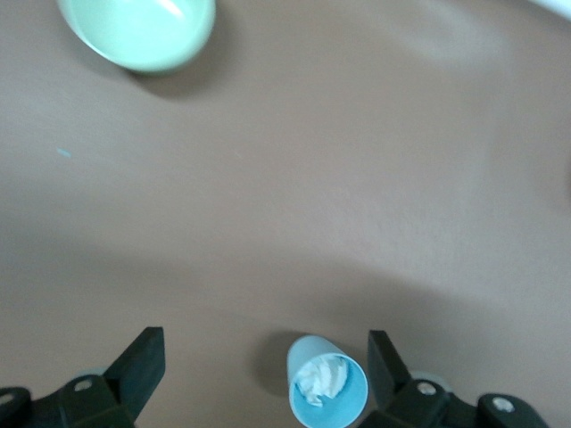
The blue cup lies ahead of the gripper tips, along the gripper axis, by 17 cm.
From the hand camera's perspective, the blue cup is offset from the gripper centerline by 15 cm down.
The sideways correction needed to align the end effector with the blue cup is 6 cm right.
